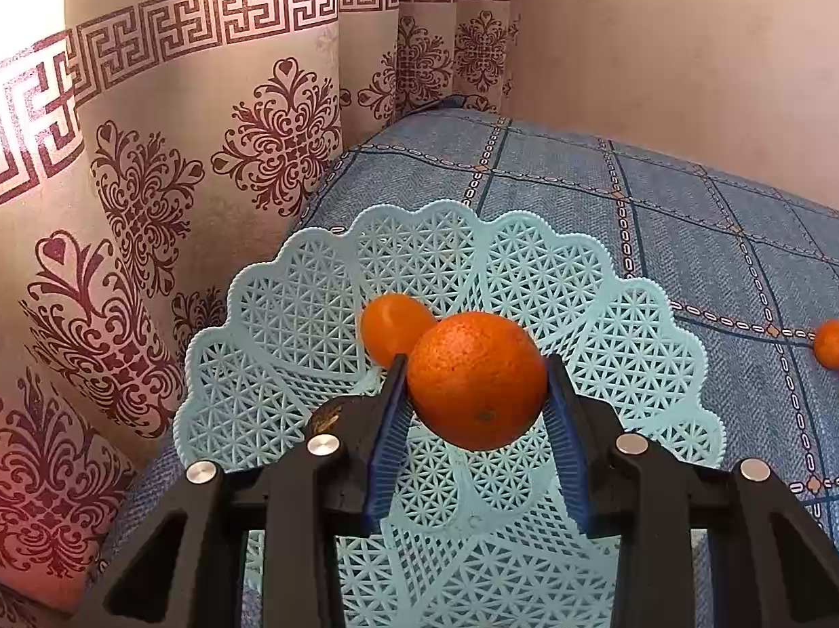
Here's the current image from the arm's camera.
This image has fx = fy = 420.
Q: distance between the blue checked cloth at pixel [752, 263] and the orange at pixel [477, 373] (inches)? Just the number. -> 12.9
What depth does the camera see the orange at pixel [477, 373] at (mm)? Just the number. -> 96
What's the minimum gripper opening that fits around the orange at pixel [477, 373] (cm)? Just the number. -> 3.5
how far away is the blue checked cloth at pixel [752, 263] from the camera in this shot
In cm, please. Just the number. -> 31.1
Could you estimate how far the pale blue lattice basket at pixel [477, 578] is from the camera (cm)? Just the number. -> 12.4
